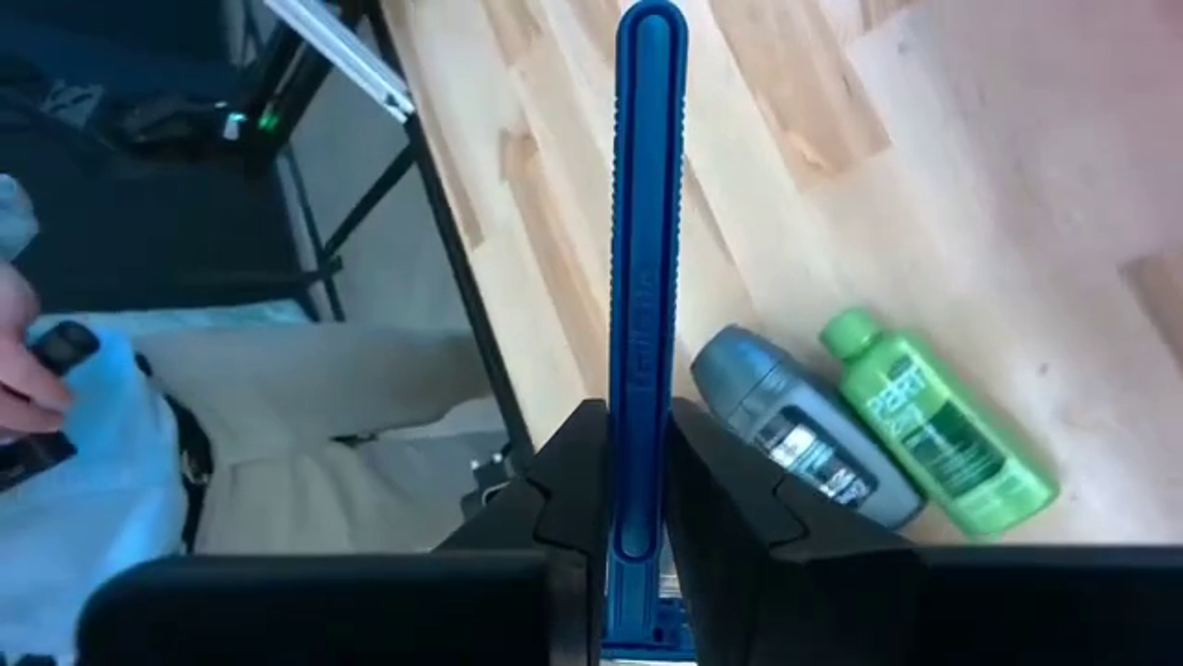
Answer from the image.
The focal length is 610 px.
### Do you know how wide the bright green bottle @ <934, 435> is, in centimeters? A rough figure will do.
4 cm

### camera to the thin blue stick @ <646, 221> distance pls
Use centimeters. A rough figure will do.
8 cm

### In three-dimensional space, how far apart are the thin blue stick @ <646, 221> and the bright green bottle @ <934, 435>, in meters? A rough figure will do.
0.20 m

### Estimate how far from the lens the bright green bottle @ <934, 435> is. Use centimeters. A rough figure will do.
23 cm

